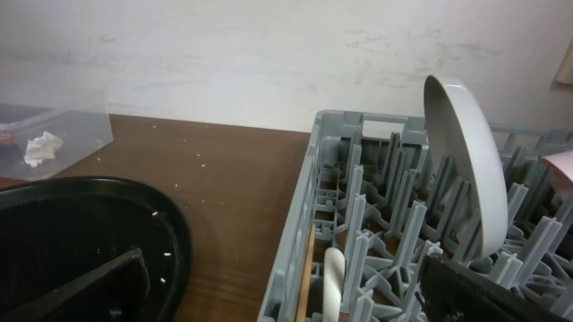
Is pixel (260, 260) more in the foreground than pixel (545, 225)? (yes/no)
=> no
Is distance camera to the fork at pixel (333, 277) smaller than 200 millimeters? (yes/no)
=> no
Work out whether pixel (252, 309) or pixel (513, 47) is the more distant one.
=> pixel (513, 47)
